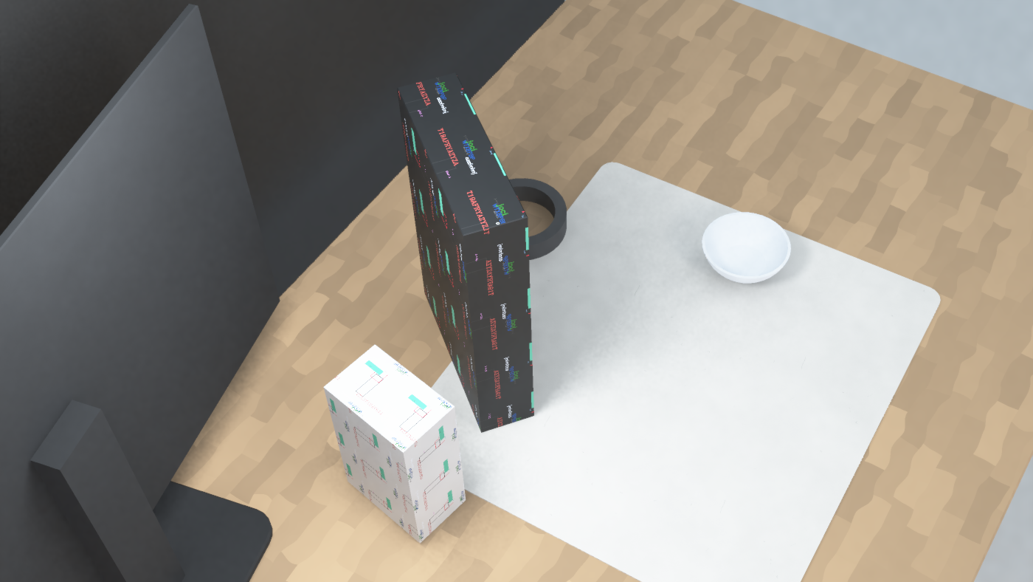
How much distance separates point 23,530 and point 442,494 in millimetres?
367

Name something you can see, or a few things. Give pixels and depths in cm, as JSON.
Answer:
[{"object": "bowl", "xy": [746, 247], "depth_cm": 138.0}]

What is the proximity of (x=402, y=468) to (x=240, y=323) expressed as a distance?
229 millimetres

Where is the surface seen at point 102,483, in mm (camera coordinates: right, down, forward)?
(-315, 146, 969)

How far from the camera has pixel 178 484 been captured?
47.66 inches

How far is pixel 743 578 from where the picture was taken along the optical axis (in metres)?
1.141

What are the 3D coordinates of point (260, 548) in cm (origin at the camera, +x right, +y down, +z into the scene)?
(-23.5, 23.5, 116.4)

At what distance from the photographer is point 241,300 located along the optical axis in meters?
1.177

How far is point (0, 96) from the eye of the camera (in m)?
1.021

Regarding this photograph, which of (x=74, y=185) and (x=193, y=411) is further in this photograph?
(x=193, y=411)

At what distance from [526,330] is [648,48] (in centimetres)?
58.7

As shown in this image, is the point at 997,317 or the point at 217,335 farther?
the point at 997,317

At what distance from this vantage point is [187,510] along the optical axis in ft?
3.908

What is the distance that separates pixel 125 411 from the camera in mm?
1026

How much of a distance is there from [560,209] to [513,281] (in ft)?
1.067

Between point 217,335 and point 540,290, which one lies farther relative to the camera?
point 540,290

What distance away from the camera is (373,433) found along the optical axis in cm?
107.2

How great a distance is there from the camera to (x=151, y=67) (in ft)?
3.072
